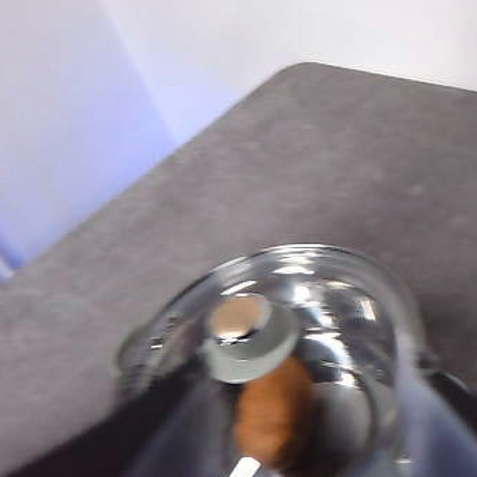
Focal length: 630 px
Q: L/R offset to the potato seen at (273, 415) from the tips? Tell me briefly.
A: 2.6cm left, more or less.
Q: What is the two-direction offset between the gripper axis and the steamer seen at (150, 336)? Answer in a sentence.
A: You'd move 13.1cm left and 19.1cm down.
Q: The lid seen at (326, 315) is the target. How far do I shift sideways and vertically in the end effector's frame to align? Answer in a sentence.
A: Go 1.6cm right and 18.2cm down.
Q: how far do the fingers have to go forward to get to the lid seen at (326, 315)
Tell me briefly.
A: 36.7cm along the approach axis.
